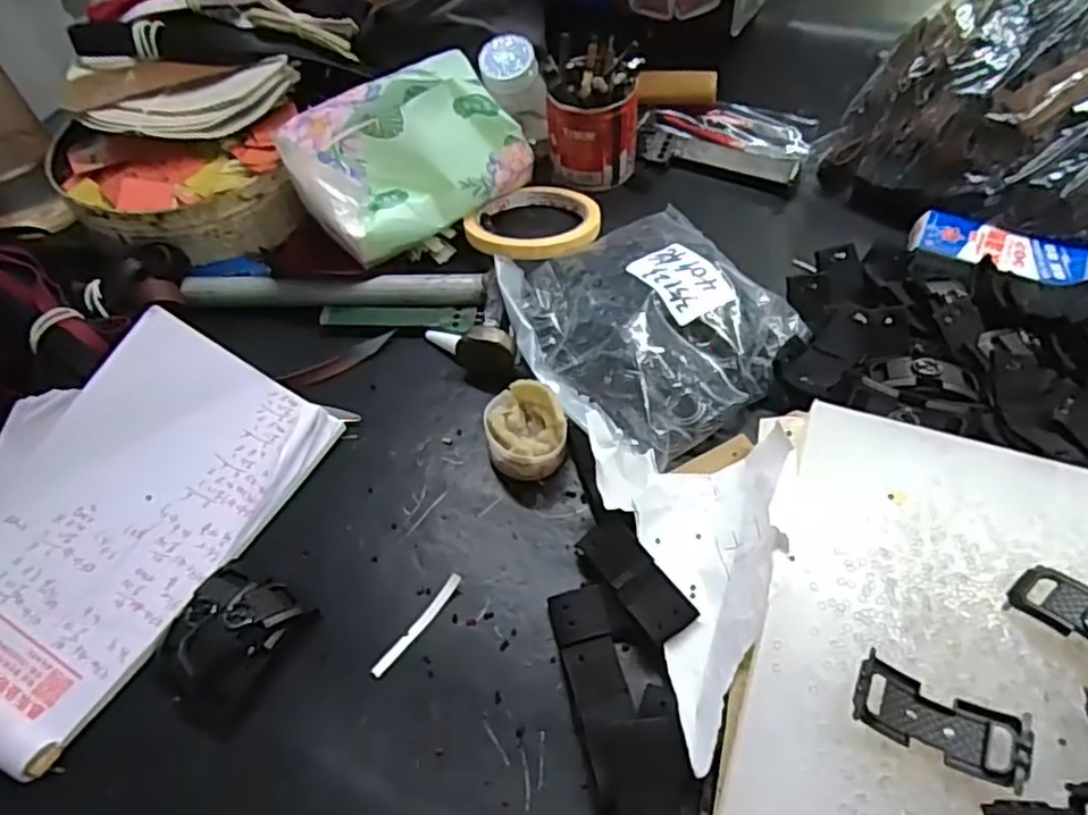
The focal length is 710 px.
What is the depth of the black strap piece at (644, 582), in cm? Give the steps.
Opposite edges: (593, 527), (679, 632)
Actual size ≈ 6.6 cm
Apparent size = √((679 - 593)² + (632 - 527)²) = 136 px
Distance from the camera = focal length · actual size / apparent size = 710 · 6.6 / 136 = 34.5 cm
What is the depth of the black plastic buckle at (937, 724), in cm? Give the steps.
Opposite edges: (856, 684), (1031, 760)
Actual size ≈ 7.1 cm
Apparent size = √((1031 - 856)² + (760 - 684)²) = 191 px
Distance from the camera = focal length · actual size / apparent size = 710 · 7.1 / 191 = 26.4 cm
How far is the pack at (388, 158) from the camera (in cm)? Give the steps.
Opposite edges: (304, 206), (501, 107)
Actual size ≈ 14.6 cm
Apparent size = √((501 - 304)² + (206 - 107)²) = 220 px
Distance from the camera = focal length · actual size / apparent size = 710 · 14.6 / 220 = 47.1 cm
